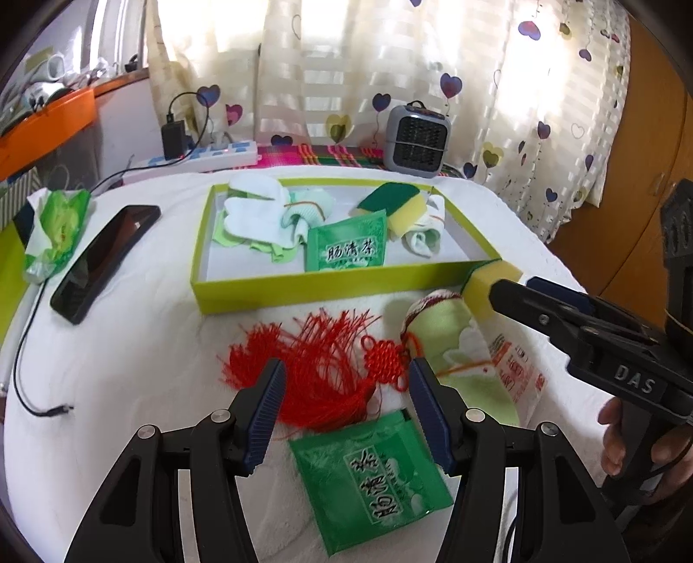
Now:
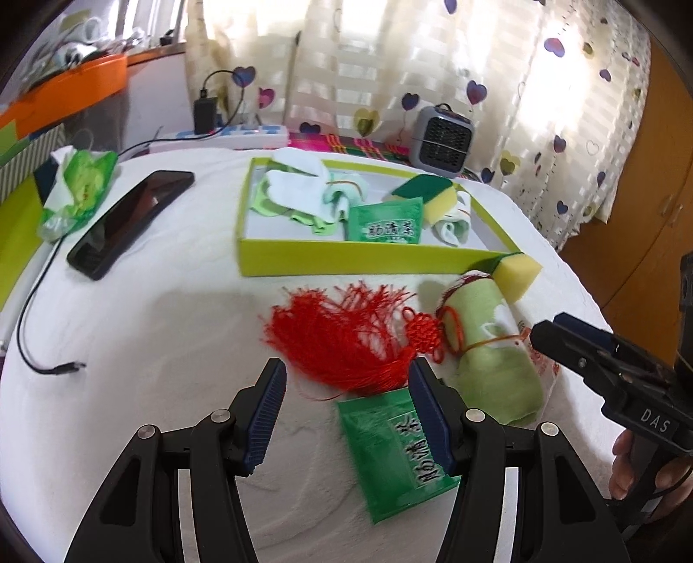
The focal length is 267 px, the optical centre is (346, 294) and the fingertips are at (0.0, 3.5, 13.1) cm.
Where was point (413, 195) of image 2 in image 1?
[377, 207]
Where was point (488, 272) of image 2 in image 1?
[457, 288]
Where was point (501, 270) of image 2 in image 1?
[473, 283]
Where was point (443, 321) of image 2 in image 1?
[407, 346]
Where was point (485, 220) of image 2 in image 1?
[461, 223]
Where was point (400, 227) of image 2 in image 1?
[361, 247]
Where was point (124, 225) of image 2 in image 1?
[101, 263]
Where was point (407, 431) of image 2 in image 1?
[363, 468]
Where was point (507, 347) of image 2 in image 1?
[474, 375]
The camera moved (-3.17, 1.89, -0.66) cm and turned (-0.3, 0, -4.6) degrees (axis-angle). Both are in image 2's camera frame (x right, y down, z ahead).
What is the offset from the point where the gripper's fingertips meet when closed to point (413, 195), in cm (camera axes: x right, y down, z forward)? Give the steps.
Match in image 1: (377, 207)
Lens distortion: too large to triangulate
Depth by eye ≈ 25.3 cm
Right of the camera ≈ 6.9 cm
Down from the camera ≈ -10.1 cm
Offset = (right, down, depth) - fingertips = (6.9, -10.1, 25.3) - (0.0, 3.5, 13.1) = (6.9, -13.6, 12.2) cm
Between the fingers? no
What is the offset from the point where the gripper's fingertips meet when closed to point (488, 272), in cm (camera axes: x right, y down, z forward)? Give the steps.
Match in image 1: (457, 288)
Lens distortion: too large to triangulate
Depth by eye ≈ 24.9 cm
Right of the camera ≈ 14.8 cm
Down from the camera ≈ -2.3 cm
Offset = (right, down, depth) - fingertips = (14.8, -2.3, 24.9) - (0.0, 3.5, 13.1) = (14.8, -5.8, 11.8) cm
Between the fingers? no
